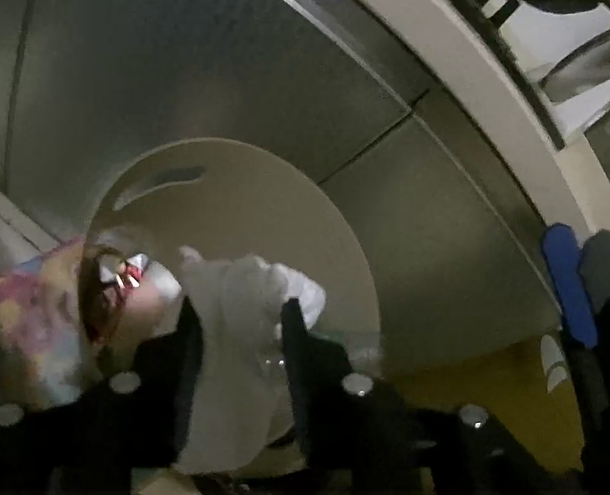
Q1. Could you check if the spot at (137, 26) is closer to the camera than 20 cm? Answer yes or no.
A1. no

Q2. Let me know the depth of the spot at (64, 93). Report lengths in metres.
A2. approx. 0.366 m

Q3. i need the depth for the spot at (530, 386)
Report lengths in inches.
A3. approx. 18.0 in

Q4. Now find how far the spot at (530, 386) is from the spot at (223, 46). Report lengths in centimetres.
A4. approx. 56.4 cm

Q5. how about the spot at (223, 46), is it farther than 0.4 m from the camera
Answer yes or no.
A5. no

